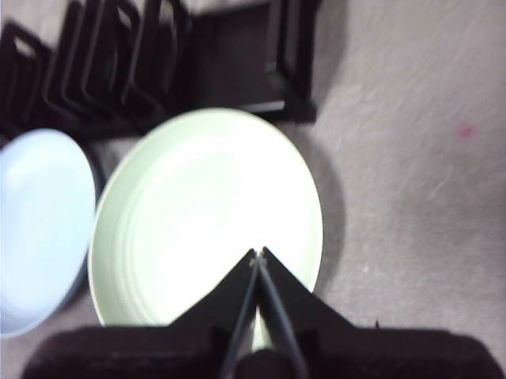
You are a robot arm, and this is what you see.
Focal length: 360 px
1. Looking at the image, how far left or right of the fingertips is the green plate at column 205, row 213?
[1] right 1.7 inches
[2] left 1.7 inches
[2] left 1.7 inches
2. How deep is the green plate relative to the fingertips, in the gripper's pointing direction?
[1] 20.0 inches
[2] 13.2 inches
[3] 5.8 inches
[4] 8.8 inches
[3] 5.8 inches
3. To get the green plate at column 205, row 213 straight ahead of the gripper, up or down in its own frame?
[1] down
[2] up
[1] down
